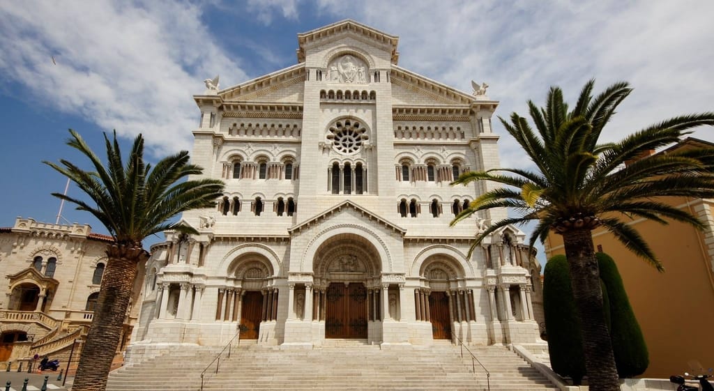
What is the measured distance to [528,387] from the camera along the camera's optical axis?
56.0ft

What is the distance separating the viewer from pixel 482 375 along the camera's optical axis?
714 inches

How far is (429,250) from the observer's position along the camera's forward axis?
1016 inches

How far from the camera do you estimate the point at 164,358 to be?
20234 millimetres

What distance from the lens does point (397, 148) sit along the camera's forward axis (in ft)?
96.9

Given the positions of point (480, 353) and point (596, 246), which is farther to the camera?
point (596, 246)

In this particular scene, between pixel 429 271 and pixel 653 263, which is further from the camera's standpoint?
pixel 429 271

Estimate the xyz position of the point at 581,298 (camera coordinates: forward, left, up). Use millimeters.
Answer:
(12828, -7023, -3223)

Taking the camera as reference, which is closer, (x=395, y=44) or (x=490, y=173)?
(x=490, y=173)

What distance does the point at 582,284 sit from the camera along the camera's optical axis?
12.9 m

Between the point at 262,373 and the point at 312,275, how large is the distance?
22.5ft

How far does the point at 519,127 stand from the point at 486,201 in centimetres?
303

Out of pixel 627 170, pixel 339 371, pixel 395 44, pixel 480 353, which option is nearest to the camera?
pixel 627 170

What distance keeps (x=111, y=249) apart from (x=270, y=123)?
16.6 m

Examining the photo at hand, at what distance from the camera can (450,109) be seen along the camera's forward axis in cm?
3022

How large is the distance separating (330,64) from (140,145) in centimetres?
1851

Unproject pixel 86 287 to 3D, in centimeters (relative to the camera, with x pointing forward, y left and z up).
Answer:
(3847, 2530, -862)

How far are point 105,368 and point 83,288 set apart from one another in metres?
30.0

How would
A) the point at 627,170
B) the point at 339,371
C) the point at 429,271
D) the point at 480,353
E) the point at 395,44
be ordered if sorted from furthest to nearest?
the point at 395,44 > the point at 429,271 > the point at 480,353 > the point at 339,371 > the point at 627,170

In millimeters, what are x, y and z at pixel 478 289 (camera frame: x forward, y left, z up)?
(25109, -7438, -5754)

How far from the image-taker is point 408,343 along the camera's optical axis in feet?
74.2

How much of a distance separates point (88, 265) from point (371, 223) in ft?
100

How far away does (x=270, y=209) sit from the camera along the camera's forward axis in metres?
27.3
